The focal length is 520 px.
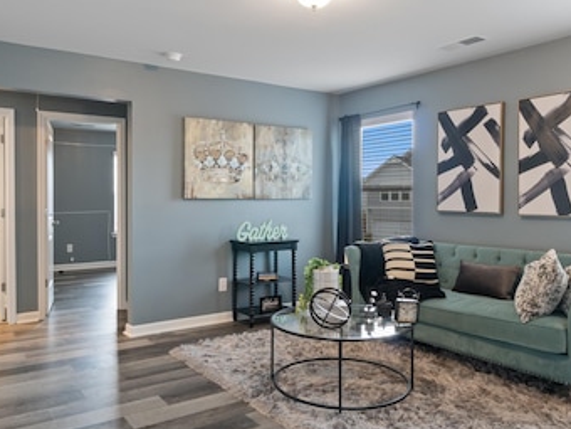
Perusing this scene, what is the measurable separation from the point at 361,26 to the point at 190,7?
3.99ft

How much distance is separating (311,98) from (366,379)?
11.0 feet

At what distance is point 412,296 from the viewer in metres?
3.50

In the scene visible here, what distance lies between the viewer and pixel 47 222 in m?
5.16

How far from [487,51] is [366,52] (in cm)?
99

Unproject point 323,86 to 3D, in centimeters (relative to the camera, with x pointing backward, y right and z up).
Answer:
(-561, 41, 140)

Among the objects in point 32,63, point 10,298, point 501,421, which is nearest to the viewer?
point 501,421

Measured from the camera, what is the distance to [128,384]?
342 cm

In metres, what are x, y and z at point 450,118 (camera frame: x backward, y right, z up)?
(-4.71, 1.50, 0.87)

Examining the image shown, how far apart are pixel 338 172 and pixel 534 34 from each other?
2.54m

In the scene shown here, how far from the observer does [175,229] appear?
4.87 meters

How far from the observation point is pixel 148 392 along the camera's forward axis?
328cm

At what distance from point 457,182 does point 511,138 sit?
606mm

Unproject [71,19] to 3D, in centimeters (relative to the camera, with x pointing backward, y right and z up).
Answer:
(-348, -148, 134)

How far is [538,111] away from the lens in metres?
4.05

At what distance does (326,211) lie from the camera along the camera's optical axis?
592 centimetres

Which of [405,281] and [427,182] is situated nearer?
[405,281]

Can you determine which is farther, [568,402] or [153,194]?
[153,194]

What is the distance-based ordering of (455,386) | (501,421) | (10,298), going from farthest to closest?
1. (10,298)
2. (455,386)
3. (501,421)

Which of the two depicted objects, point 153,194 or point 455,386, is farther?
point 153,194

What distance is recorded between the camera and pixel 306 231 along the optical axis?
5.77 m

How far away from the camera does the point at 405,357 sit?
3.98 meters

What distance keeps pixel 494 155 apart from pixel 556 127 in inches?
21.4
